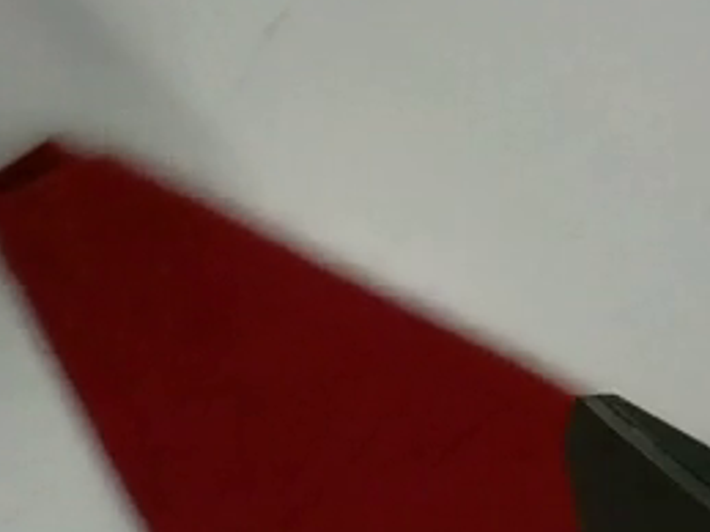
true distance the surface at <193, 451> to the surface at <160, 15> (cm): 11.5
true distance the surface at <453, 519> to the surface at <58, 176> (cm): 14.5
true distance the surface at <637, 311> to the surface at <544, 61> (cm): 7.7
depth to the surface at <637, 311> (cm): 31.6
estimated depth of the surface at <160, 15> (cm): 27.3
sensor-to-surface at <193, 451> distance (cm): 28.6
